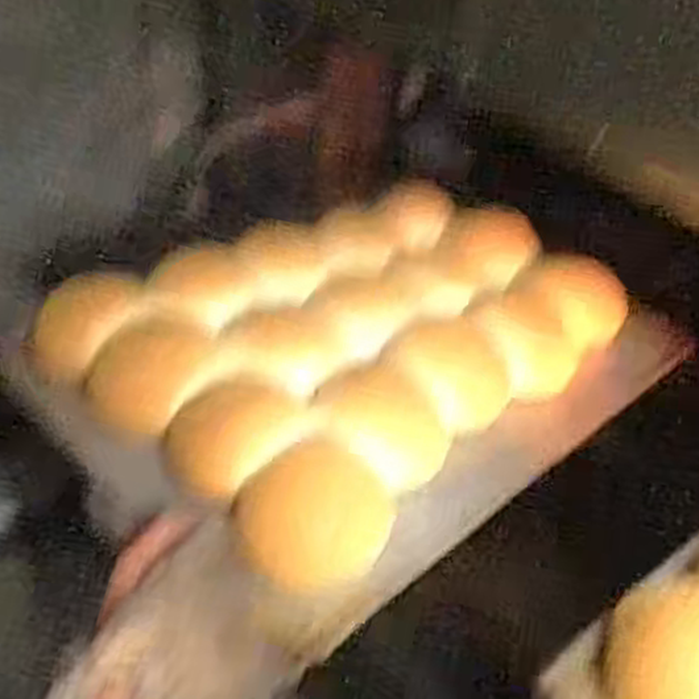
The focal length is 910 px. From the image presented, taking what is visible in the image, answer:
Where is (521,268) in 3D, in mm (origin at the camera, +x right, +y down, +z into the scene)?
(141, -67, 740)

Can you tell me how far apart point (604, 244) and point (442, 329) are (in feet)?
0.668

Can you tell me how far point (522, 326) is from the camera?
0.673m

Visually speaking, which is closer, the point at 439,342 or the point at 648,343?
the point at 439,342

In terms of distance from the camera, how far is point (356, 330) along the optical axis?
678mm

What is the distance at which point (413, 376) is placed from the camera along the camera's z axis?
0.600 metres

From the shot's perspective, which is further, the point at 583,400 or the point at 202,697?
the point at 583,400

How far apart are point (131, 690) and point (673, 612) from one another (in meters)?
0.269

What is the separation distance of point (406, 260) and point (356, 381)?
0.174 metres

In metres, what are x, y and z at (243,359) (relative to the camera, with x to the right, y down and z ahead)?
(-0.068, 0.006, 0.594)

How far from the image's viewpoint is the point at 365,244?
0.754 metres

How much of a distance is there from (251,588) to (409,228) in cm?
38.3

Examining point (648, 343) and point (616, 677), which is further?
point (648, 343)

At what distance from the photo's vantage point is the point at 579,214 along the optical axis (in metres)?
0.773

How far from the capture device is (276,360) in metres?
0.602

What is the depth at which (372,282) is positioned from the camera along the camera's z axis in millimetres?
719

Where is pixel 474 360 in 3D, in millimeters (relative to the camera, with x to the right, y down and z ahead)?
(86, 7, 628)

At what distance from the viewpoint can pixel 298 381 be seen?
1.952 ft

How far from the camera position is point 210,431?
0.566 m

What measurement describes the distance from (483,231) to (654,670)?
42.3cm

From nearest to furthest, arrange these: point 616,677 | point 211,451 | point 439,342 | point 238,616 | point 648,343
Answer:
point 616,677 → point 238,616 → point 211,451 → point 439,342 → point 648,343

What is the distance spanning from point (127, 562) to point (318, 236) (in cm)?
34.0

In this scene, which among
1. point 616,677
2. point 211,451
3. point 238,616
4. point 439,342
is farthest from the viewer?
point 439,342
